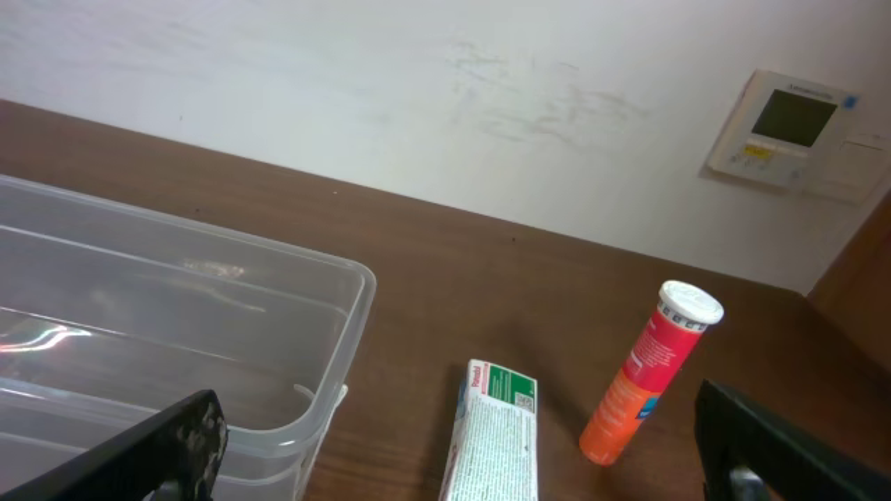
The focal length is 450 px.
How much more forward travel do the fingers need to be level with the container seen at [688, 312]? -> 14 centimetres
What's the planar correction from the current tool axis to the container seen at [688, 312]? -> right by 13 centimetres, down by 6 centimetres
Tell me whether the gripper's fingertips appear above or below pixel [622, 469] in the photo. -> above
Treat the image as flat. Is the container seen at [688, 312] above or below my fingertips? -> above
